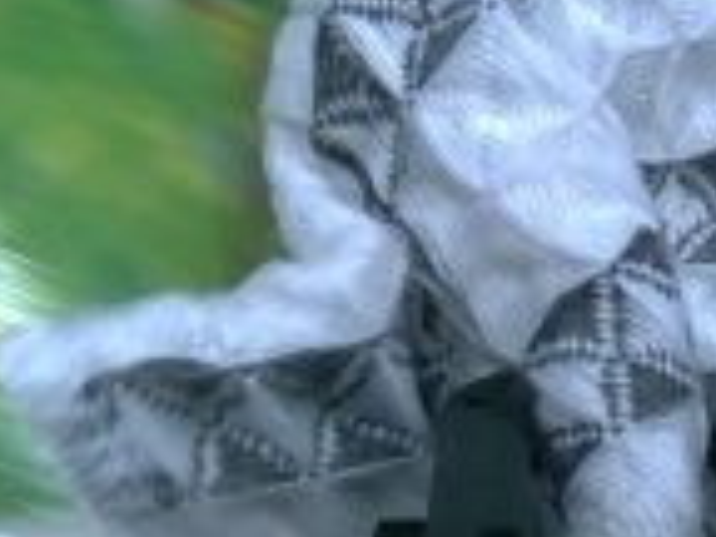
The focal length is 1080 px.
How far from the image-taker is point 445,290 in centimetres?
9.5

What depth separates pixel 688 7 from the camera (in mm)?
107

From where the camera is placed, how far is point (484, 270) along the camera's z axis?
91 mm

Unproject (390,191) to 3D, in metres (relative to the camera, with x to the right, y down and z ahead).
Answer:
(0.003, -0.007, 0.099)

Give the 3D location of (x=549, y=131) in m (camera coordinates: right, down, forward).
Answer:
(0.017, -0.012, 0.094)

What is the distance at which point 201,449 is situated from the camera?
0.10m

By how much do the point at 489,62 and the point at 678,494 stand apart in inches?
1.64

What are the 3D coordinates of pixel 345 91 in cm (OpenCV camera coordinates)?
(-0.1, -1.6, 10.2)

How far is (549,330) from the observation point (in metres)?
0.09

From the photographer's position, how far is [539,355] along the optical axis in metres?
0.09

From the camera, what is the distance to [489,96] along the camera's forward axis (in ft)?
0.32

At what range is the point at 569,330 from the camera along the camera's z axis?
0.09 meters

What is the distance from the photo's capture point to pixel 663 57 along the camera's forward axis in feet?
0.35
